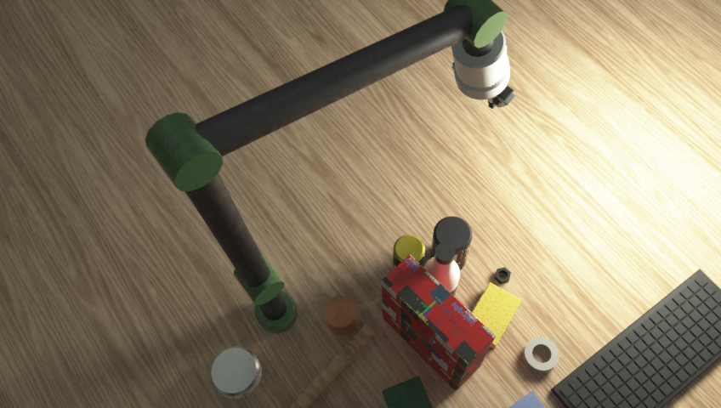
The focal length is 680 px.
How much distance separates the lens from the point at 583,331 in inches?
46.99

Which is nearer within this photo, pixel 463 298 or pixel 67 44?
pixel 463 298

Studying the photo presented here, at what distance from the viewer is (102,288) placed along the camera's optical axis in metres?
1.269

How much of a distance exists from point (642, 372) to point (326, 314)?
542mm

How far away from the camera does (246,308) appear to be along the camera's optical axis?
1.239 m

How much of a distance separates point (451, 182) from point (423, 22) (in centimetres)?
55.1

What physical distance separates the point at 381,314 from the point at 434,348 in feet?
0.600

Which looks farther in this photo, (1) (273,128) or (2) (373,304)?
(2) (373,304)

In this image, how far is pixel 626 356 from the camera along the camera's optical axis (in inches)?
45.44

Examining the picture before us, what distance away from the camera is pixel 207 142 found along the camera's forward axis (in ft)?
2.255

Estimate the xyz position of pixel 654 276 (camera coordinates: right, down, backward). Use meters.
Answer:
(0.533, 0.132, -1.231)

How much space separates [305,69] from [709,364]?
3.150 ft

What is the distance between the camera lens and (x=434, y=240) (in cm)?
115.5

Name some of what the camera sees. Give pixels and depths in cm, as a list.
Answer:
- box (434, 322): 100.3 cm
- sponge (496, 310): 118.8 cm
- can (453, 235): 115.2 cm
- keyboard (652, 353): 115.5 cm

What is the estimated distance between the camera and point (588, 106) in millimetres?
1396

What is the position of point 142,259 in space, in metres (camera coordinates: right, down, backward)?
(-0.415, 0.106, -1.291)

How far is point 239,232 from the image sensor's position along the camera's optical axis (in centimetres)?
86.1

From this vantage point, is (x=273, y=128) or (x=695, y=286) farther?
(x=695, y=286)
